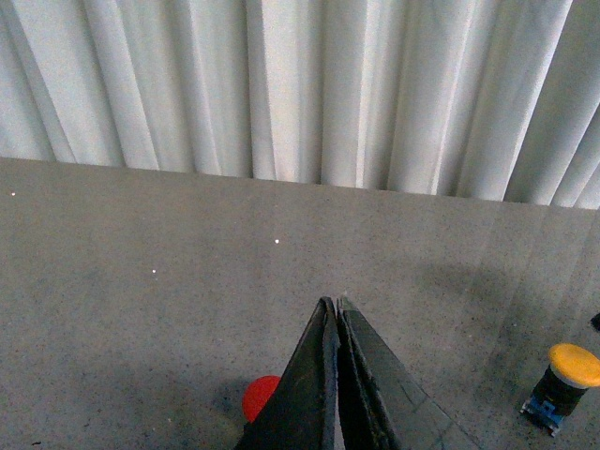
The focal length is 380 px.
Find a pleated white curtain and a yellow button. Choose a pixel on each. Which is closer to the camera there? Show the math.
Pleated white curtain: at (280, 84), depth ≈ 62.3 cm
Yellow button: at (561, 389), depth ≈ 29.1 cm
Depths: 29.1 < 62.3
Answer: yellow button
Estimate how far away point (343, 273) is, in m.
0.502
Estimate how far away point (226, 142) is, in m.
0.719
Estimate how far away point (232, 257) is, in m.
0.532
